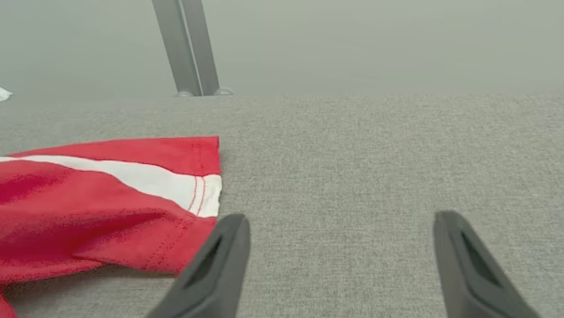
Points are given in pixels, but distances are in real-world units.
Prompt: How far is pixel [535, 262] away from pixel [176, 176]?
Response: about 208 millimeters

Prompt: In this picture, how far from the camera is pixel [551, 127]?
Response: about 334 millimeters

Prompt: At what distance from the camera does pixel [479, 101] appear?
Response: about 392 millimeters

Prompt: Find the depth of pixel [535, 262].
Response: about 220 millimeters

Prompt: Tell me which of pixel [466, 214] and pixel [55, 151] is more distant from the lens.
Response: pixel [55, 151]

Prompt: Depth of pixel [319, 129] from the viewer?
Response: about 360 millimeters

